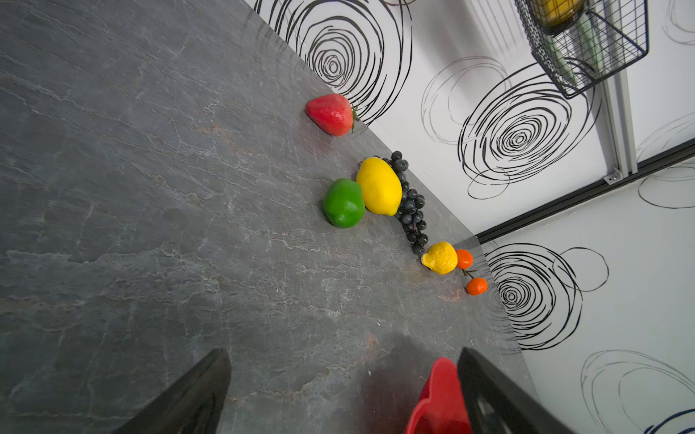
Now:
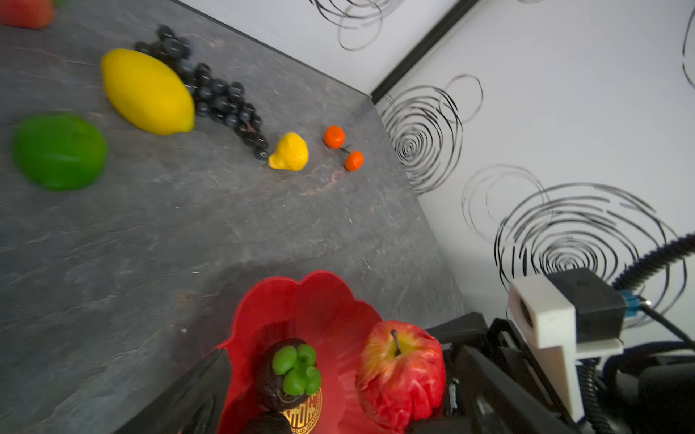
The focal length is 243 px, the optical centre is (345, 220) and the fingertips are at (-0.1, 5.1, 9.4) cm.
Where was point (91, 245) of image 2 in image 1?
[334, 268]
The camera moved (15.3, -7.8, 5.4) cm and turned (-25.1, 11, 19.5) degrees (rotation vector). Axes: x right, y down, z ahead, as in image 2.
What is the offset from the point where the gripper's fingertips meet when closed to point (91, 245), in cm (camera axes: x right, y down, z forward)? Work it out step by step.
Match in image 1: (334, 268)
Lens distortion: small
Corrected for the turn = (334, 268) rotated by (25.1, -11, -19.5) degrees = (285, 171)
Parallax in x = 285 - 91 = 194 px
Pixels from centre = 285 - 345 = -60 px
Depth = (focal length * move right - pixels from centre * move ahead) / parallax = (243 * 15.3 - (-60) * 5.4) / 194 = (3717.9 - (-324)) / 194 = 4041.9 / 194 = 20.8 cm
Right of the camera ~ -21.8 cm
Down from the camera ~ 2.0 cm
Offset = (right, down, depth) - fingertips = (-21.8, 2.0, 20.8) - (-0.1, 5.1, 9.4) = (-21.7, -3.1, 11.4) cm
Between the fingers? no
